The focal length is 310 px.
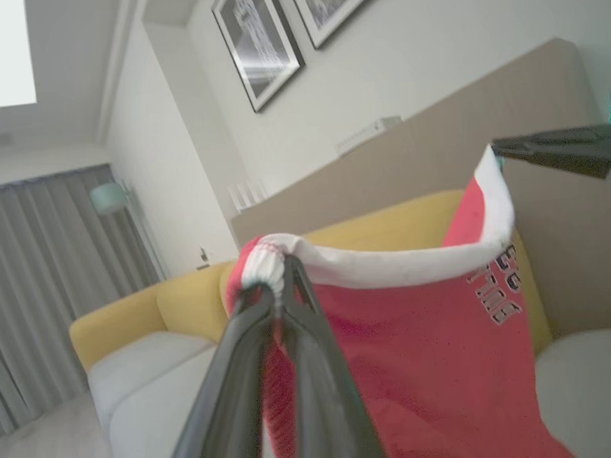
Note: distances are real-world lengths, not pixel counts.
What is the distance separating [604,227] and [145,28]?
7.321ft

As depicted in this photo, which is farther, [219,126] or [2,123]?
[2,123]

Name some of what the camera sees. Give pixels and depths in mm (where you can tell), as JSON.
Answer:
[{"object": "wooden panel", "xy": [557, 242], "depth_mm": 749}, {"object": "yellow sofa", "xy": [175, 299], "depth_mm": 1928}, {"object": "garment", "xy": [410, 344]}]

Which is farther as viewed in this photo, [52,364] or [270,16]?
[52,364]

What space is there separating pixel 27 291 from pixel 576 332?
369.0 cm

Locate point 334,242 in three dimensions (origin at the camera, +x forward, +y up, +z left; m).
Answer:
(0.865, -0.037, -0.078)

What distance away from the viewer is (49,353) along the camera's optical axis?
2550 mm

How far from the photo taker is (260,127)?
1.748 m

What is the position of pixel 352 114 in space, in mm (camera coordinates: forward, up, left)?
(1327, 475, -194)

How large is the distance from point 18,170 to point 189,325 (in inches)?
97.00

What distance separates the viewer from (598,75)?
80.7 centimetres

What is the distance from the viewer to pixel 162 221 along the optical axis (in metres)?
2.604

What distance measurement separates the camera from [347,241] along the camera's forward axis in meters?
0.823

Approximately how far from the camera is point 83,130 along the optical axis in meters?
2.881

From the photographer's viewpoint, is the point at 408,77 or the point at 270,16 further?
the point at 270,16

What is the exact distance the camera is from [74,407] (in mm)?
2285

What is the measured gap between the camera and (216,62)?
1.831 metres

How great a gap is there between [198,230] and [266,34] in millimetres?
1256
